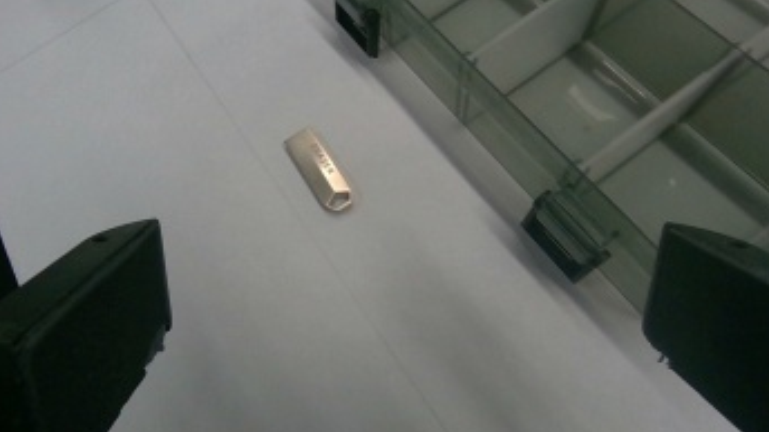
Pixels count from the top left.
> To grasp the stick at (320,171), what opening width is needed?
14 mm
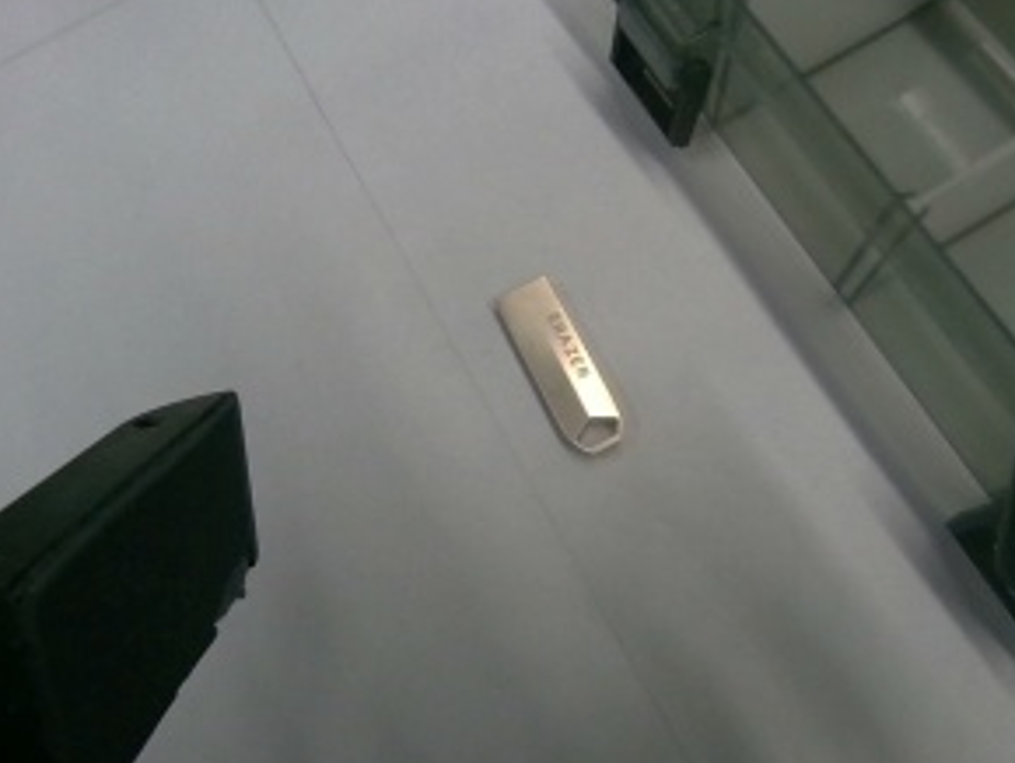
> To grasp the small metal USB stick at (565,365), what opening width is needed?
13 mm
